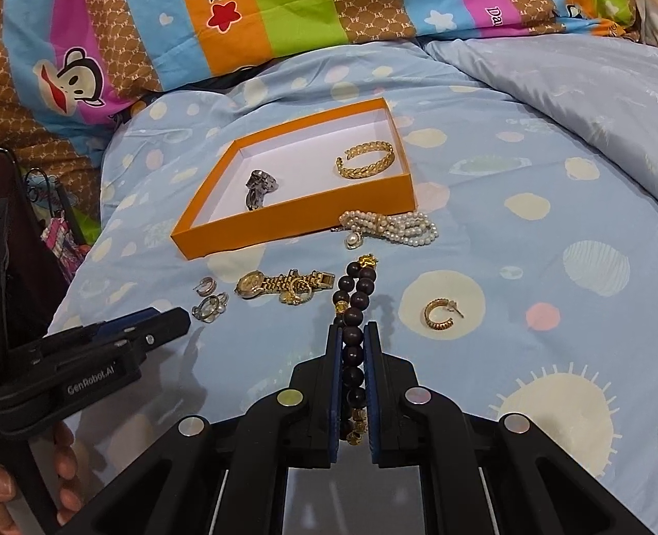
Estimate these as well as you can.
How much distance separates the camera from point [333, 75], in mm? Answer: Roughly 495 mm from the viewpoint.
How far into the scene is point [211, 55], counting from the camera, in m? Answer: Roughly 0.508 m.
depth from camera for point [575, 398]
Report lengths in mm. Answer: Point [575, 398] sits about 105 mm away.
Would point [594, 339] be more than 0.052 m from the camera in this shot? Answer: yes
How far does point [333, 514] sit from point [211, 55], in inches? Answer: About 27.7 in apart.
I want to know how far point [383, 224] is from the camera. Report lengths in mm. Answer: The depth is 213 mm.
